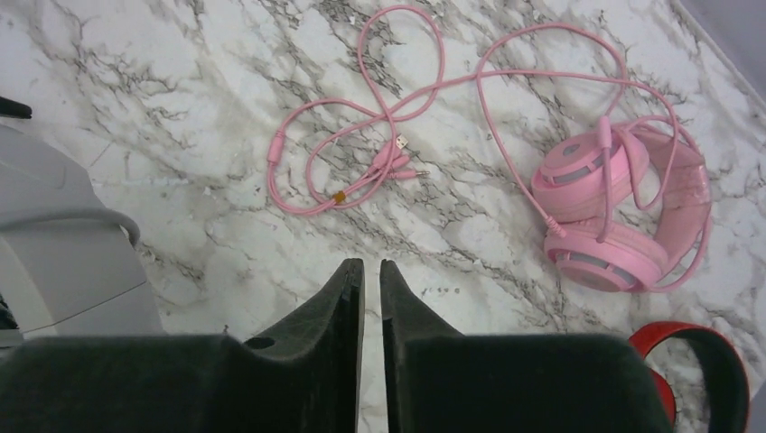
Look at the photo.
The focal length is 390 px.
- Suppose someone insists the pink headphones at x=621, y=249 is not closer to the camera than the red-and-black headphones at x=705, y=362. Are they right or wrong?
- right
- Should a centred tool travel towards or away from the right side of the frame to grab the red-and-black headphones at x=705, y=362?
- towards
